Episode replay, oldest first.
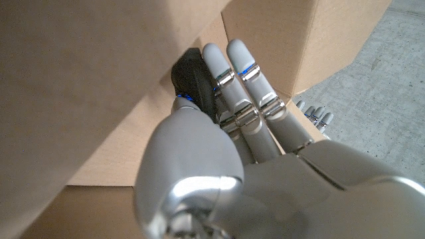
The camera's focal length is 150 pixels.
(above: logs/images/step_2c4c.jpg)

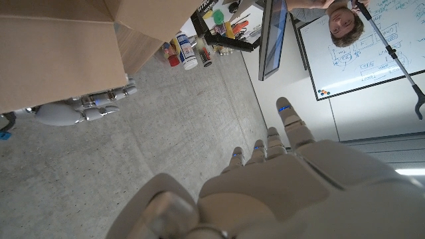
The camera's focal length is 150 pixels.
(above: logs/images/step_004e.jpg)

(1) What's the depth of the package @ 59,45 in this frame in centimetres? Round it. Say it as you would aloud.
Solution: Twenty-two centimetres.
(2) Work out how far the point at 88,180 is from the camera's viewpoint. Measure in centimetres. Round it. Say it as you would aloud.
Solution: Seventy centimetres.
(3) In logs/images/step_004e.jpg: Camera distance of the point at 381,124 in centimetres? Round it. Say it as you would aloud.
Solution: One hundred sixty-four centimetres.
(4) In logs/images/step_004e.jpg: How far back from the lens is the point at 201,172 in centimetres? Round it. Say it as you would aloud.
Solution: One hundred twenty-three centimetres.
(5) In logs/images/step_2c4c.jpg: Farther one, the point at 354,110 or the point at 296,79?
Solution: The point at 354,110.
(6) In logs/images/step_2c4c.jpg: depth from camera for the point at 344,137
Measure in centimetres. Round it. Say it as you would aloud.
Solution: Eighty centimetres.
